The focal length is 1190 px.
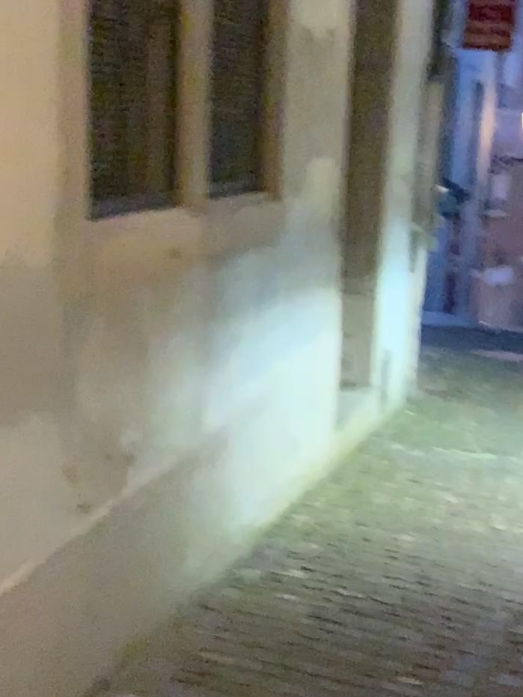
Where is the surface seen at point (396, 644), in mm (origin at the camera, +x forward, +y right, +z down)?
(3129, 358, 784)

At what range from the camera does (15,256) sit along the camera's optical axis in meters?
2.19

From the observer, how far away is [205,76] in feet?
10.8

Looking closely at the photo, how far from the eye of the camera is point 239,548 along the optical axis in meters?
3.86

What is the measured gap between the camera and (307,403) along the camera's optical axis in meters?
4.74

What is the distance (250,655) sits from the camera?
300cm

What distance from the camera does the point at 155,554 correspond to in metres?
3.07

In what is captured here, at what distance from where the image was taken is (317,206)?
4675 millimetres

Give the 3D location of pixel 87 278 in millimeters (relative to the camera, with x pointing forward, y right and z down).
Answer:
(2544, -372, -148)

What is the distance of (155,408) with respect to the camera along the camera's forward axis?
9.84 ft

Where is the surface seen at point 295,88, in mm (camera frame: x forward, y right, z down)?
(4176, 117, -901)

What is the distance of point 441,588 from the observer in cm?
361
